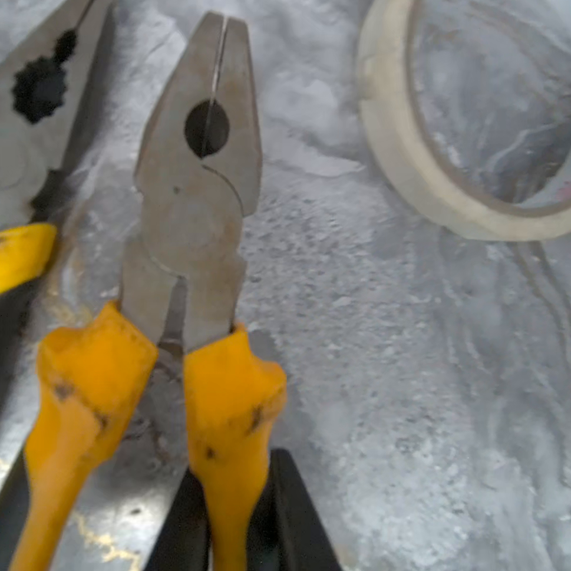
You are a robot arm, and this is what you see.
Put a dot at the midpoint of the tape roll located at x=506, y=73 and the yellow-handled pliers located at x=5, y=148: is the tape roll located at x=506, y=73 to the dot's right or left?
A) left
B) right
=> B
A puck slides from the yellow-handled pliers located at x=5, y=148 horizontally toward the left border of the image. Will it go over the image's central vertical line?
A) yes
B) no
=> B
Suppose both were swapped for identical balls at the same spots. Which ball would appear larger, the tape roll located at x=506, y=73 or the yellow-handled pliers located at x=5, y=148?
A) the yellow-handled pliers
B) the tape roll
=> A
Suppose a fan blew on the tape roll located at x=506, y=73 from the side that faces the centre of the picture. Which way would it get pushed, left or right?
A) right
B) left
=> A
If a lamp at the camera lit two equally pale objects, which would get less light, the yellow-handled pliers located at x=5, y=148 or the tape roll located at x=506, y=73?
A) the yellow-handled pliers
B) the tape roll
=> B
